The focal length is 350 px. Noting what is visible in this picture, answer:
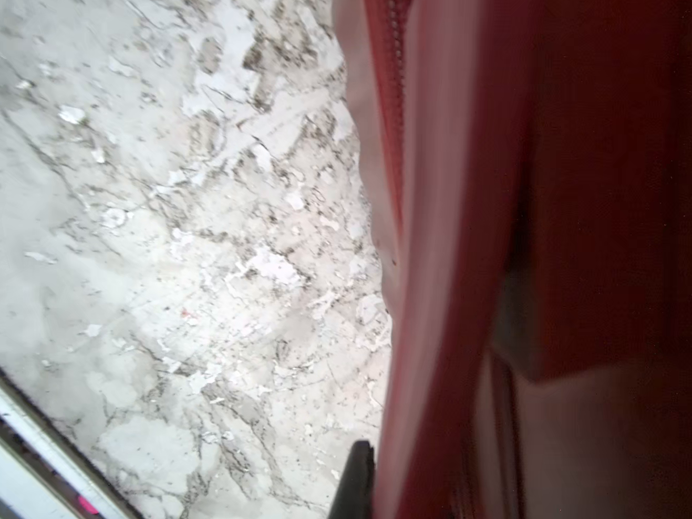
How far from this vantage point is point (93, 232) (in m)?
0.182

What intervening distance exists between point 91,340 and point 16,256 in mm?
49

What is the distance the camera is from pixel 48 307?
0.612ft

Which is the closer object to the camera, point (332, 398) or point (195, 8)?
point (195, 8)

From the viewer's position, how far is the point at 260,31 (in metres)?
0.172

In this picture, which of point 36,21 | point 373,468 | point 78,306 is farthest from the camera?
point 78,306

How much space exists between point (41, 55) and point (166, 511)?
0.233 metres

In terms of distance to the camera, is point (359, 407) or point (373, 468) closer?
point (373, 468)

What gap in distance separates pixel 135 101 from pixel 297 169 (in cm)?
7.7

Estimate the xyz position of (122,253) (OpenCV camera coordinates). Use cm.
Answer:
(-10.9, -0.2, 18.6)

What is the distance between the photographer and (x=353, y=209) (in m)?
0.198

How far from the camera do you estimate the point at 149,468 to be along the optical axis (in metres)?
0.215

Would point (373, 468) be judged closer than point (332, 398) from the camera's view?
Yes

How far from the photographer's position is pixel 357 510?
0.070m

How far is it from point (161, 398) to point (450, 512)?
7.49 inches

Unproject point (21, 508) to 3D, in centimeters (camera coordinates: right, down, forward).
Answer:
(-17.4, 12.6, 20.7)

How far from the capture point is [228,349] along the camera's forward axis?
20.6cm

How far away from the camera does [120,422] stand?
8.09 inches

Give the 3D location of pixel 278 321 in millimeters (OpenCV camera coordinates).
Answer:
(-38, 33, 207)

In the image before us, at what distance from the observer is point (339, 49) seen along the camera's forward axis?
0.585 ft

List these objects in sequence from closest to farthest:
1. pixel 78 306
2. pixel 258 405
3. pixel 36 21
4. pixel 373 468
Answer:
1. pixel 373 468
2. pixel 36 21
3. pixel 78 306
4. pixel 258 405

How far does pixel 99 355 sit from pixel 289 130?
0.484ft

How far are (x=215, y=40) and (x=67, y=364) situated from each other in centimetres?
16.8
